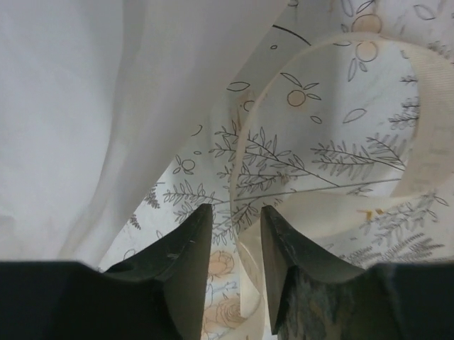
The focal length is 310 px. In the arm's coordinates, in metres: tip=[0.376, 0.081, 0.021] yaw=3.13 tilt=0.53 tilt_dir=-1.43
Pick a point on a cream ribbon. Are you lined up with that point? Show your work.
Cream ribbon: pixel (317, 210)
Spot straight below the gripper: (239, 194)
Error right in the picture ≈ 0.043 m
Error up in the picture ≈ -0.010 m
Picture right, in the arm's axes = (cos(yaw), sin(yaw)) = (cos(3.13), sin(3.13)) = (-1.000, 0.012)
Picture up, in the arm's axes = (-sin(yaw), cos(yaw)) = (-0.012, -1.000)
Move = error right · picture right + error up · picture up = 0.043 · (-1.000, 0.012) + (-0.010) · (-0.012, -1.000) = (-0.043, 0.011) m
Target = tip + move = (0.376, 0.081) + (-0.043, 0.011) = (0.333, 0.092) m
Length of the move = √((-0.043)² + 0.011²) = 0.044 m
Lined up (within 0.02 m)? 0.044 ≥ 0.02, so no
